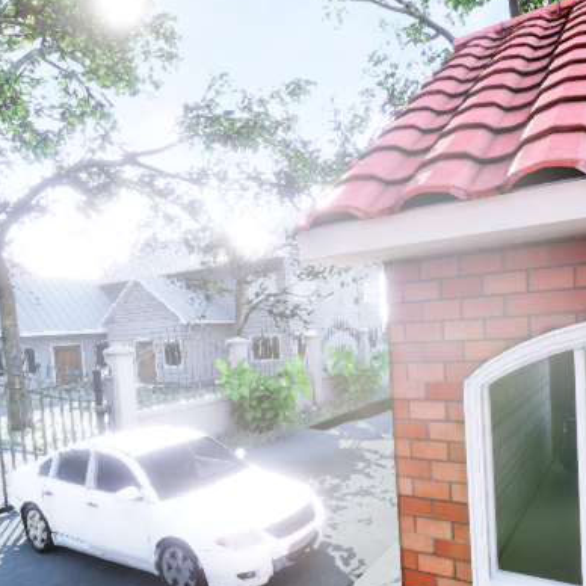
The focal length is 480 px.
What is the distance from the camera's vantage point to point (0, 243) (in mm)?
16100

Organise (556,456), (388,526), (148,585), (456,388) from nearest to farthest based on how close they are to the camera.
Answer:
(456,388)
(148,585)
(388,526)
(556,456)

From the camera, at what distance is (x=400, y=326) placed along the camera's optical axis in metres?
3.02

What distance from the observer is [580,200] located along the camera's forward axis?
199 cm

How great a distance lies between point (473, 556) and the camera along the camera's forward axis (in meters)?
2.62

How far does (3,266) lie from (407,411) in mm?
16356

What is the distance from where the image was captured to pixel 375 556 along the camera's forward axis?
528 centimetres

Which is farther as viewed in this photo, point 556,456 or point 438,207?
point 556,456

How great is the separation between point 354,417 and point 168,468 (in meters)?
8.07

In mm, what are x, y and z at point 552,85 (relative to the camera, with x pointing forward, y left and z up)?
(2865, -1554, 1227)

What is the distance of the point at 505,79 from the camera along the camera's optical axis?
135 inches

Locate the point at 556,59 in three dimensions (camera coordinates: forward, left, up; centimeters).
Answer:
(338, -185, 162)

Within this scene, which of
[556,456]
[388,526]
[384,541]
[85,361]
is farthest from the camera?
[85,361]

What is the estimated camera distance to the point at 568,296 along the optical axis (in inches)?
95.4

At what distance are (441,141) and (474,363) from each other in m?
1.33

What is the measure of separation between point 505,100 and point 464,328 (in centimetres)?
155

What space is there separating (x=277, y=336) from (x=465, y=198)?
22.2 meters

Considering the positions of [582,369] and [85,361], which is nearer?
[582,369]

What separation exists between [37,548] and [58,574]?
35.6 inches

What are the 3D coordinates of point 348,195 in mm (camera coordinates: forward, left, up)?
(2726, -320, 522)

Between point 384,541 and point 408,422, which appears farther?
point 384,541

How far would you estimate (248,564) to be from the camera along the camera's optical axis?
14.9 ft

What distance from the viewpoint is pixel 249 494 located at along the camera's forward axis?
532 cm
